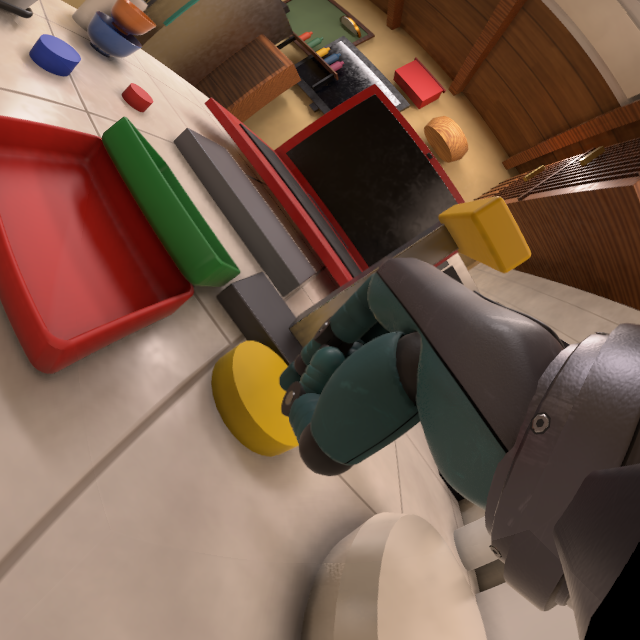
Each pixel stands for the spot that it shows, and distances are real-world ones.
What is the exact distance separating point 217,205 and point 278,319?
21.1 cm

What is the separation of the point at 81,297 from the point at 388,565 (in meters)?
0.237

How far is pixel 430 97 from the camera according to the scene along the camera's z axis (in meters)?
2.408

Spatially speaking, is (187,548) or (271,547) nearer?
(187,548)

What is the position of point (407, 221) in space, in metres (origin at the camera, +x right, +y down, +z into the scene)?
(0.319, -0.359, 1.061)

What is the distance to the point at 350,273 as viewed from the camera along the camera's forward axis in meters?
0.708

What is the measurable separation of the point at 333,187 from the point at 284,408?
106.9 centimetres

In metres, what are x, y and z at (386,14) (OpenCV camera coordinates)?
(0.783, -3.596, 2.320)

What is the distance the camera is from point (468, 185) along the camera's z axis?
281.1 cm

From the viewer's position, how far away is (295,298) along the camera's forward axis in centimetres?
47.0

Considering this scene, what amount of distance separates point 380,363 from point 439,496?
2.043ft

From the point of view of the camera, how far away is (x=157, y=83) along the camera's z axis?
0.474 meters

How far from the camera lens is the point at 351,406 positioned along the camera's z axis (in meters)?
0.086

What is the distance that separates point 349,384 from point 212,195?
0.398 meters

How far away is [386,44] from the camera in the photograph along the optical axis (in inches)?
96.90

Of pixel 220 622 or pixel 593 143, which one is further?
pixel 593 143

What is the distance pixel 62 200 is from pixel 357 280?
0.851 feet

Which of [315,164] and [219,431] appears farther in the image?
[315,164]

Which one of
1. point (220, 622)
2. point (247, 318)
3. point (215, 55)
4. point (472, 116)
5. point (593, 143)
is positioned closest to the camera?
point (220, 622)

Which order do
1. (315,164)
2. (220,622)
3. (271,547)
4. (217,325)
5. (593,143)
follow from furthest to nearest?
(593,143), (315,164), (217,325), (271,547), (220,622)

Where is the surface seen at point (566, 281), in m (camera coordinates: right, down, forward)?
(1.396, -0.218, 1.359)

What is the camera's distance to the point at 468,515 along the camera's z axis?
600 mm

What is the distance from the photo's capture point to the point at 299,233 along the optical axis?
82.6cm
